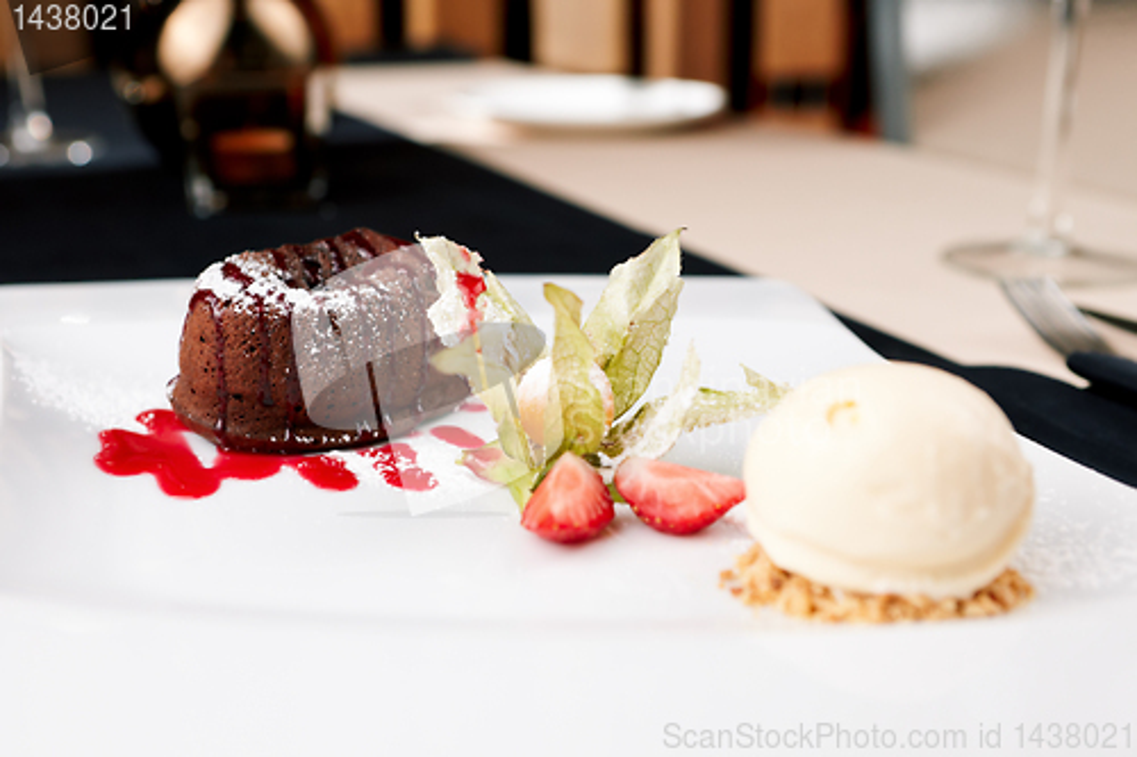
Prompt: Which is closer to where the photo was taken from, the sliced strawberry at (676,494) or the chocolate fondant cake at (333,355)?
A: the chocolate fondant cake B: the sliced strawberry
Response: B

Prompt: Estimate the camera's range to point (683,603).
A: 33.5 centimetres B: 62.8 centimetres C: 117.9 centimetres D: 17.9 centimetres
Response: A

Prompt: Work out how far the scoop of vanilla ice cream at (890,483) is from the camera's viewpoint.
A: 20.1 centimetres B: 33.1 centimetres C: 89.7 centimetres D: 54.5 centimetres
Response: B

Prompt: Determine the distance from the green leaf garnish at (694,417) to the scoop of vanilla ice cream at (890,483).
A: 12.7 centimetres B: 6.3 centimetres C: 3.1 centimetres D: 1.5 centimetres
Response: B

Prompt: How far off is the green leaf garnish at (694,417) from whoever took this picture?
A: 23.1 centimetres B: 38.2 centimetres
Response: B

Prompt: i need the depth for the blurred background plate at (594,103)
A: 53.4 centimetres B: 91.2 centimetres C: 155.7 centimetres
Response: B

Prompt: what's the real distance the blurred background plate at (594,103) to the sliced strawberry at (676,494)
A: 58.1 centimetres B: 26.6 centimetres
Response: A

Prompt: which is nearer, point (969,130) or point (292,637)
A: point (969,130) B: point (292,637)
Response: B

